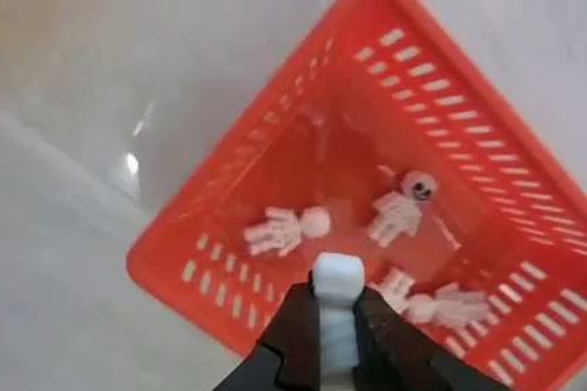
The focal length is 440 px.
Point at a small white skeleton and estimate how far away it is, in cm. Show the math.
Pixel: (276, 235)
Endpoints: (244, 233), (329, 231)
Size in the image = sqrt((329 - 244)^2 + (233 - 231)^2) = 85 px
True size ≈ 3.5 cm
Depth = focal length * true size / size in the image = 440 * 3.5 / 85 = 18.1 cm
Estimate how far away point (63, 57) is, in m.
0.163
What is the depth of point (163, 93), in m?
0.172
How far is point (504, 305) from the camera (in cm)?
20.0
